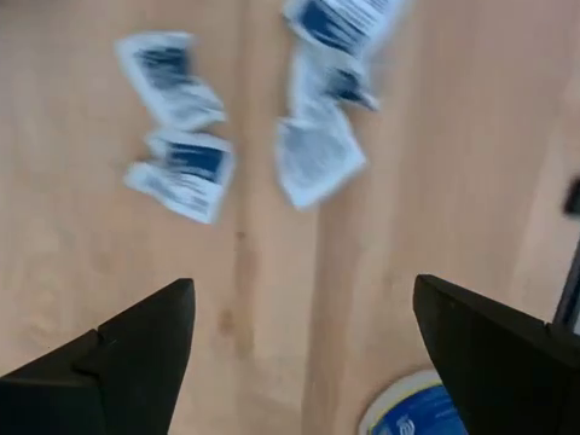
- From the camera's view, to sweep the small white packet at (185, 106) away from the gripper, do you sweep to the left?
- Yes.
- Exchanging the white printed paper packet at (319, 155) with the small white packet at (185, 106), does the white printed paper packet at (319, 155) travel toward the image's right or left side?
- Left.
